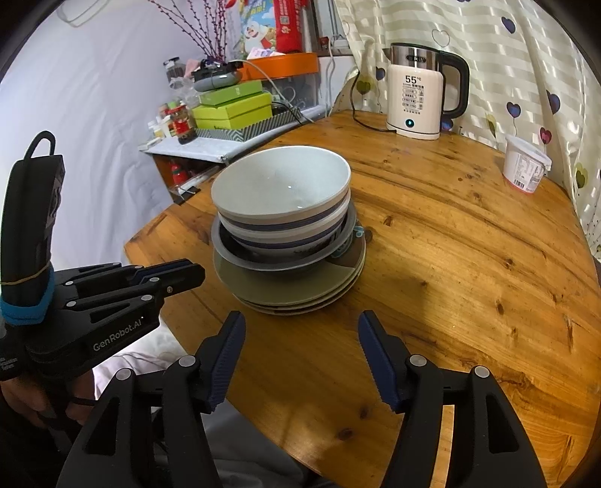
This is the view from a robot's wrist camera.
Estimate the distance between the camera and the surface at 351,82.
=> About 51.9 centimeters
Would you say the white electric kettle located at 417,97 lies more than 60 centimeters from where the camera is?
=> No
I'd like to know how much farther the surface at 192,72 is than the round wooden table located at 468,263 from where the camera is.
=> About 26.5 centimeters
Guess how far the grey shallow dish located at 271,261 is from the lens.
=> About 16.8 centimeters
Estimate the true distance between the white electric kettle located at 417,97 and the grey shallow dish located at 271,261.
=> About 49.8 centimeters
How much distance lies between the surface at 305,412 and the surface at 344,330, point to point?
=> About 7.7 centimeters
